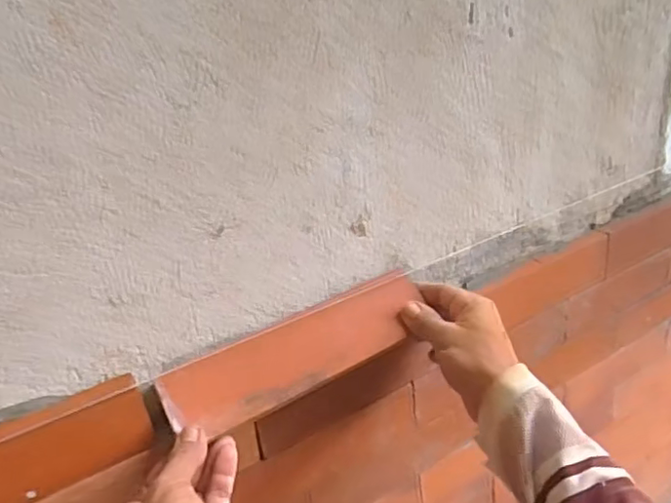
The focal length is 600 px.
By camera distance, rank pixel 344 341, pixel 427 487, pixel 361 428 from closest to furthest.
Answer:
pixel 344 341 → pixel 361 428 → pixel 427 487

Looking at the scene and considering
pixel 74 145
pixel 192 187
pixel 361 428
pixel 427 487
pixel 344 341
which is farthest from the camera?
pixel 427 487

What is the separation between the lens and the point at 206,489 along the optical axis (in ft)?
1.417

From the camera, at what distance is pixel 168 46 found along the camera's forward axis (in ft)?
1.312

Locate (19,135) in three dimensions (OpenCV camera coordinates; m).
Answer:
(-0.190, -0.070, 0.372)

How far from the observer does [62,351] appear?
16.76 inches

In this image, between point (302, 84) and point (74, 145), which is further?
point (302, 84)

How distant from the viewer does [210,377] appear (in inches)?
18.35

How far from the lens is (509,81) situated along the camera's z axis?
0.570 meters

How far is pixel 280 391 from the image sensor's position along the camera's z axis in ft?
1.549

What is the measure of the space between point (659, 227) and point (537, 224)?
0.214 m

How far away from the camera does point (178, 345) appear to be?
0.472 m

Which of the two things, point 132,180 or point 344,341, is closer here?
point 132,180

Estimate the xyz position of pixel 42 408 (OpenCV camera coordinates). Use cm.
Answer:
(-19.9, 10.7, 41.7)

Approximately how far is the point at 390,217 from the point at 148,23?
25.7 centimetres

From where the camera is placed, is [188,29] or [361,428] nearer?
[188,29]

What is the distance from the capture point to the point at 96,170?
40.2 centimetres

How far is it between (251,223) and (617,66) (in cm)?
45.9

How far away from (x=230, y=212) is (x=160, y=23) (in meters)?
0.140

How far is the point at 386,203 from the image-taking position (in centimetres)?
53.8

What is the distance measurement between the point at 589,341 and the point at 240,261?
0.483m

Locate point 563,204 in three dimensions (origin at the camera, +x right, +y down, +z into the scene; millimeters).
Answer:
(258, -54, 664)

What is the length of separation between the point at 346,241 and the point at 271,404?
0.154 meters
